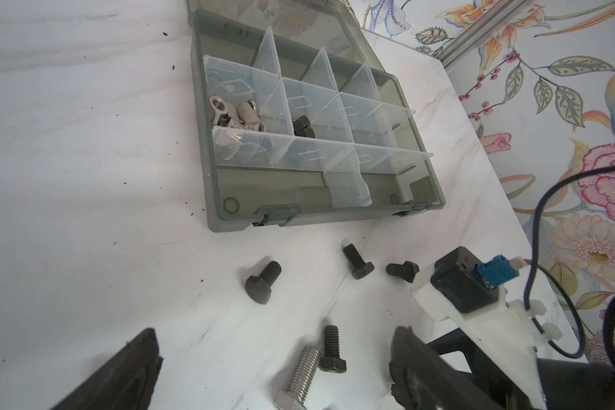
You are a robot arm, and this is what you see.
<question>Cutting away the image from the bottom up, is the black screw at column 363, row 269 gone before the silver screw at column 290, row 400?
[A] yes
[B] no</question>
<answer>B</answer>
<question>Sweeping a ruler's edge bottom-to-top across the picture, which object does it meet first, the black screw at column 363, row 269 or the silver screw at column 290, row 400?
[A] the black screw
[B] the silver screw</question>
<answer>B</answer>
